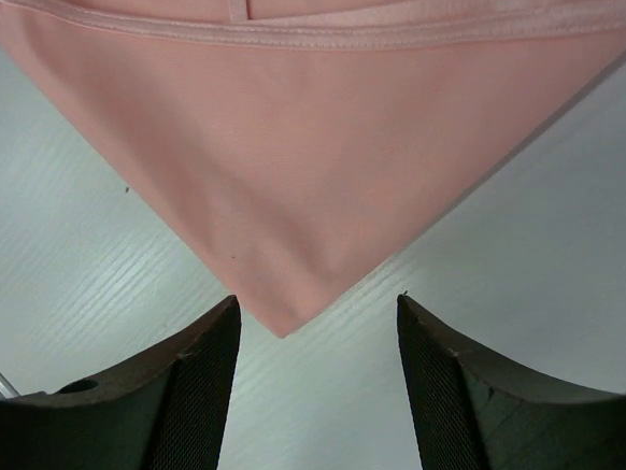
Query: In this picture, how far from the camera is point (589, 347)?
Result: 17.7 cm.
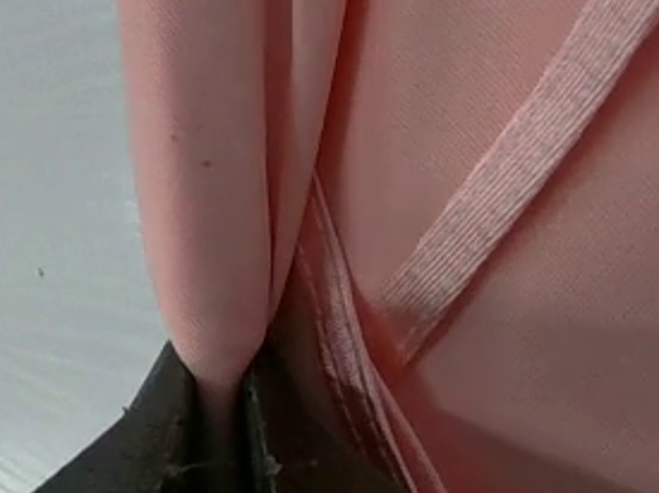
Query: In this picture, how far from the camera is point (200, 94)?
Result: 12.4 cm.
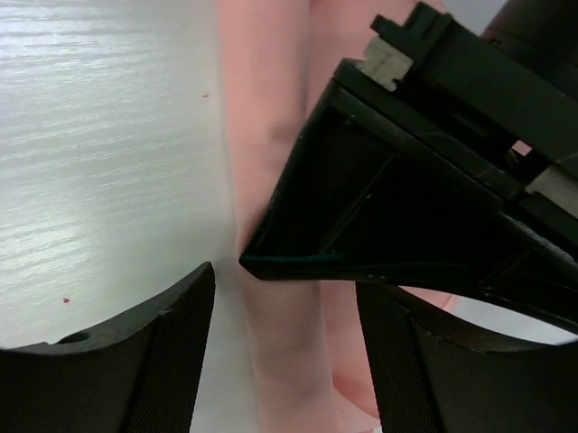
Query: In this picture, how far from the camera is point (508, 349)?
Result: 6.3 cm.
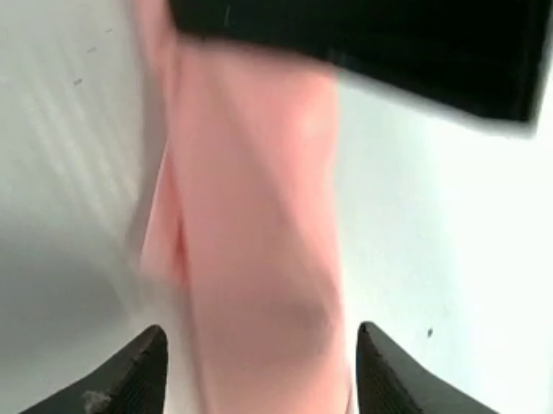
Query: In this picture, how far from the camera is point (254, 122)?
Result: 15.1 cm.
